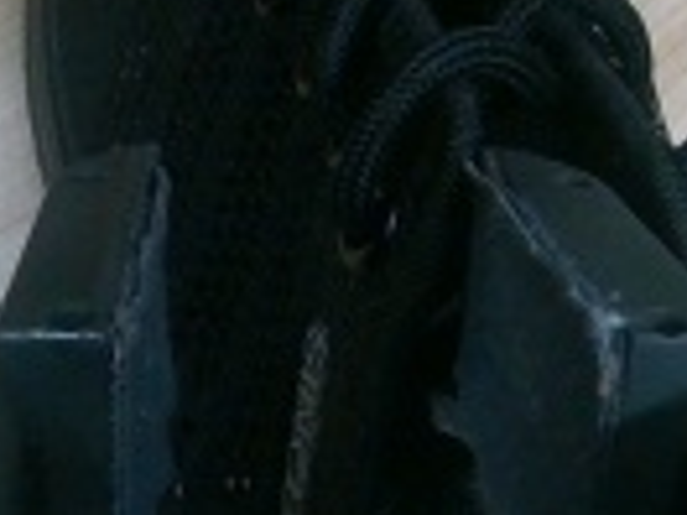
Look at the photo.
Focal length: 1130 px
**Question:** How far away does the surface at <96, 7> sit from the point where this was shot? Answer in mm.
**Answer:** around 179 millimetres

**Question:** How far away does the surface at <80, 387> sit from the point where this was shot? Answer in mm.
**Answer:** around 76 millimetres

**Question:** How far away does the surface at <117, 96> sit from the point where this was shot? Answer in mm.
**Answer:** around 172 millimetres

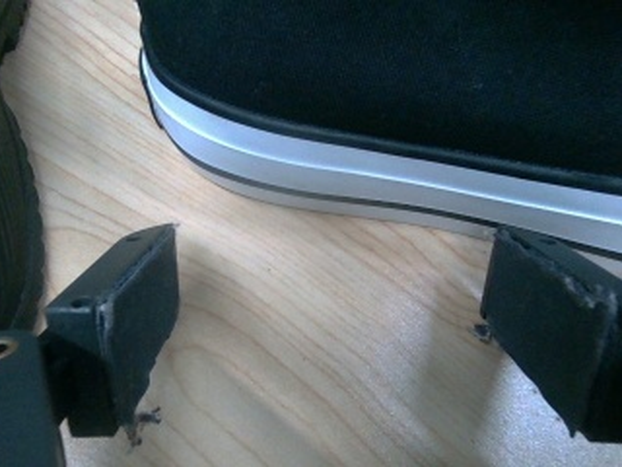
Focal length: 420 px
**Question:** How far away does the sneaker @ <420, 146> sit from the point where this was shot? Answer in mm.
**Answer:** around 86 millimetres

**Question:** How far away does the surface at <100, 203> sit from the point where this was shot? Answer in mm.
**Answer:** around 115 millimetres

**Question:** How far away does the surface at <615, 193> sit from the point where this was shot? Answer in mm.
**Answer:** around 86 millimetres

